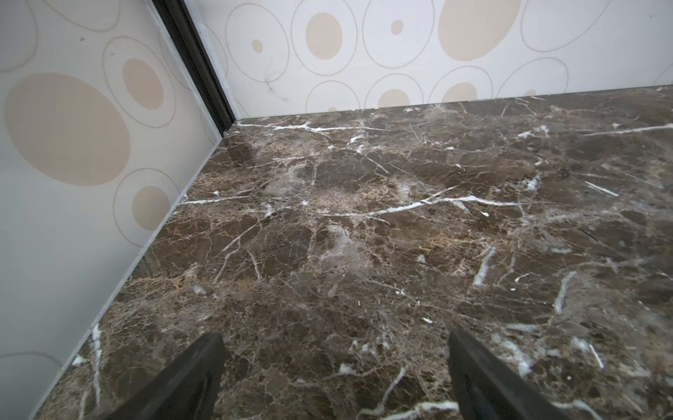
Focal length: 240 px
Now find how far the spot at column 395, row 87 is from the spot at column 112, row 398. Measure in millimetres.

Close to 489 millimetres.

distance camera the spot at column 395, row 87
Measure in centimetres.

About 41.0 centimetres from the camera.

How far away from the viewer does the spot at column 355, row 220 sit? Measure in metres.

Close to 0.250 metres.

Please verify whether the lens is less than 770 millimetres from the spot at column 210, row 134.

yes

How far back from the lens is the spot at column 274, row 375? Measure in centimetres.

The camera is 17.0 centimetres from the spot at column 274, row 375.

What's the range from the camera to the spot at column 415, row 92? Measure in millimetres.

About 411 millimetres from the camera.

